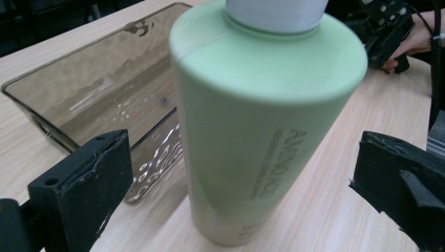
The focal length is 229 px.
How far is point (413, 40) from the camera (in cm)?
34.1
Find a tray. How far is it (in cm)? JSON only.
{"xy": [99, 88], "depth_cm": 30.5}
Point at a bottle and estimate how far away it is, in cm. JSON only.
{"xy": [252, 117], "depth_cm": 7.7}
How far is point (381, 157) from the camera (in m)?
0.076
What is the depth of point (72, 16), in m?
1.593
